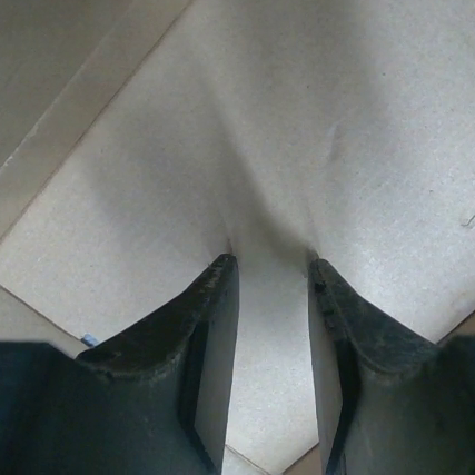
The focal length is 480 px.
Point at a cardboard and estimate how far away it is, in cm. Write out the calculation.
Position in the image: (386, 110)
Edge pixels: (189, 6), (459, 320)
Apparent span = √((459 - 189)² + (320 - 6)²) = 414 px
True span ≈ 12.7 cm
Distance from the camera = focal length · true span / apparent span = 480 · 12.7 / 414 = 14.7 cm
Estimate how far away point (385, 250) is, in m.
0.150
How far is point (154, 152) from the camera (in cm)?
13.8
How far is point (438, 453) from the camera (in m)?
0.039
